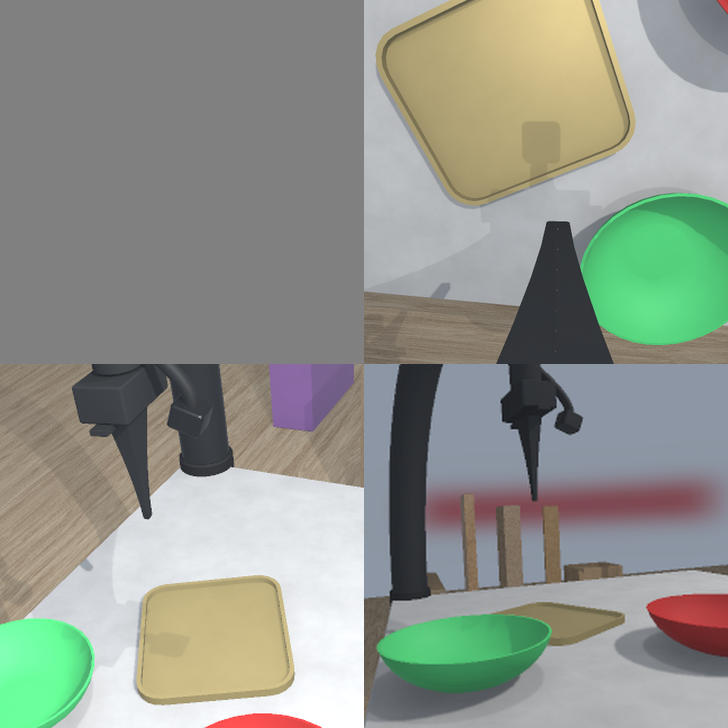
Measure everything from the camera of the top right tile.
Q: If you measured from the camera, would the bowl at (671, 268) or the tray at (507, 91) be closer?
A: the tray
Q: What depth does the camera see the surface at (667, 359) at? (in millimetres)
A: 1290mm
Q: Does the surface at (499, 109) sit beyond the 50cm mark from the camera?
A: no
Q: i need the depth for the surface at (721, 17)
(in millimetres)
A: 259mm
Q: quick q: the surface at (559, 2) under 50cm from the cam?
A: yes
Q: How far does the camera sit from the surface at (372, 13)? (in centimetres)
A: 26.5cm
